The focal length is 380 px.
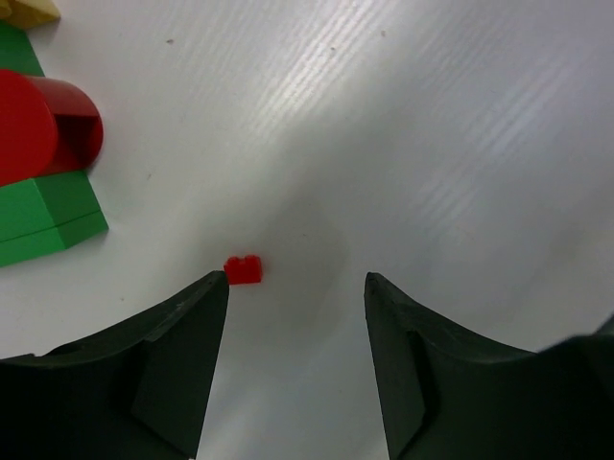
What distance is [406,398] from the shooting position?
83 mm

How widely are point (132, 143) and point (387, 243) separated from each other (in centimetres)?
11.8

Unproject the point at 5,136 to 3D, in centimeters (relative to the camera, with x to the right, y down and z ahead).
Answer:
(-10.3, -3.3, 12.5)

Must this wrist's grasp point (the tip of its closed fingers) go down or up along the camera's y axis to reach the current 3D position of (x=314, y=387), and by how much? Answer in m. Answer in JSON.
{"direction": "down", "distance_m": 0.062}

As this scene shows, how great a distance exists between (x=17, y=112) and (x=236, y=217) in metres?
0.08

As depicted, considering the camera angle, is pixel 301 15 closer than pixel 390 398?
No

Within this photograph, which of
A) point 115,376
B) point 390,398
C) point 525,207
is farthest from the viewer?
point 525,207

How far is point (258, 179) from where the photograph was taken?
16.1 cm

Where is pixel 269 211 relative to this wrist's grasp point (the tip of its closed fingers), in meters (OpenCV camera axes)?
(-0.012, -0.027, 0.015)

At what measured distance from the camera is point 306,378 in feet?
0.62

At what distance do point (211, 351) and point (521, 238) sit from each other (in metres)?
0.14

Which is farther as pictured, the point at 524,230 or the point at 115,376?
the point at 524,230

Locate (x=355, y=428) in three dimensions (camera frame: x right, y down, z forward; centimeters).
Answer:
(2.4, 10.3, 19.9)

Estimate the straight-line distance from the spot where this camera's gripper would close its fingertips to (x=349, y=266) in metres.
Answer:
0.03

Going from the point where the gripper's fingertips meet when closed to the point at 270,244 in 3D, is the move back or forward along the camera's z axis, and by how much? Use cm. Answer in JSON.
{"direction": "forward", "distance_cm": 2.0}

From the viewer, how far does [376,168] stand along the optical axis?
0.524 feet

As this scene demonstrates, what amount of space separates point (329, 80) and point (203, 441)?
0.19 meters

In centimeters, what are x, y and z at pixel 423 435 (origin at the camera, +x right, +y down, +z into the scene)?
(2.3, 4.0, 7.4)

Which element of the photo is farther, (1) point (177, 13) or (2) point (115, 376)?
(1) point (177, 13)

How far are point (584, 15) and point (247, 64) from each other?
13.2cm

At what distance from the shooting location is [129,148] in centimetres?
15.7

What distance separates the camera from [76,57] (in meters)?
0.15

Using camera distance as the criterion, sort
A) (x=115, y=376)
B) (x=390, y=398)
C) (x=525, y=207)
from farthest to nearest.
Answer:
(x=525, y=207), (x=390, y=398), (x=115, y=376)

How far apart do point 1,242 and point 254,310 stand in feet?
0.34

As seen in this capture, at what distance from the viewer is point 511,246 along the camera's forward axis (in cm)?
17.0

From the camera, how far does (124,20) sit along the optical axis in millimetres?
144

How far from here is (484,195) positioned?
0.16m
